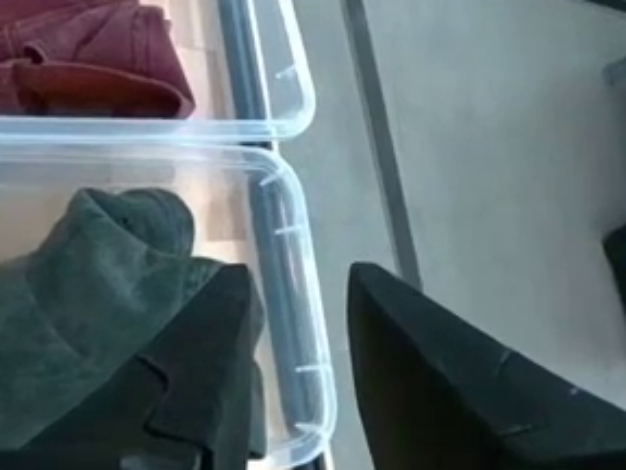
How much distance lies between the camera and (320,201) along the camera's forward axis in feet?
6.22

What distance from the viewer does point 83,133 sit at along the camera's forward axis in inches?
14.11

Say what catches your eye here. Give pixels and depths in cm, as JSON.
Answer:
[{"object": "bins", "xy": [283, 11], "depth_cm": 48.5}]

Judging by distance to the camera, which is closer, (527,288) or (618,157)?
(527,288)

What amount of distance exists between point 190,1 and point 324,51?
144.4 cm

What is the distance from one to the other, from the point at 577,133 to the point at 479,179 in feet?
2.20

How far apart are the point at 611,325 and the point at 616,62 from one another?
1.14 meters

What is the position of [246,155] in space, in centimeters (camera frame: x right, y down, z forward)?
(-4.2, -5.0, 43.8)

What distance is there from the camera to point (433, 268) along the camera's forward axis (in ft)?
6.99

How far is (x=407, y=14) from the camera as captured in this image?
7.490 feet

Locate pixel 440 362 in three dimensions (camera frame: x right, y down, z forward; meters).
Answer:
(0.013, 0.013, 0.076)

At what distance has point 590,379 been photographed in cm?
252.7

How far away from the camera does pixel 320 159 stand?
75.78 inches

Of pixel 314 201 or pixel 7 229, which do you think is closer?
pixel 7 229

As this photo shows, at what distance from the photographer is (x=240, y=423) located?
8.5 centimetres

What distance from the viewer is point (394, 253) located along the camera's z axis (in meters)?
2.04

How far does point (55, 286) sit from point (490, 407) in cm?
32.4

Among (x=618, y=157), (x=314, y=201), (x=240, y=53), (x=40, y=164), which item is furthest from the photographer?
(x=618, y=157)
